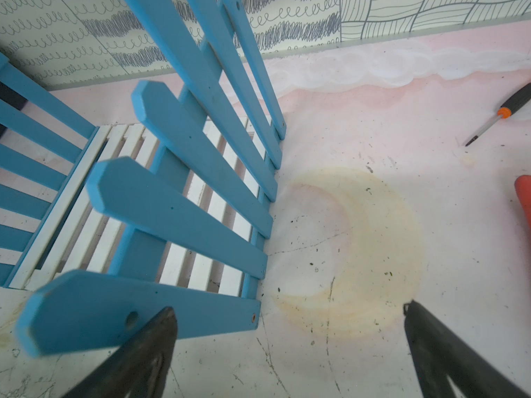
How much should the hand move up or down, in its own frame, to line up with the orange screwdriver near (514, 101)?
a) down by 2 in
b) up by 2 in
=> b) up by 2 in
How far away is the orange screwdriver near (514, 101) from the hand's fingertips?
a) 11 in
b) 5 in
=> a) 11 in
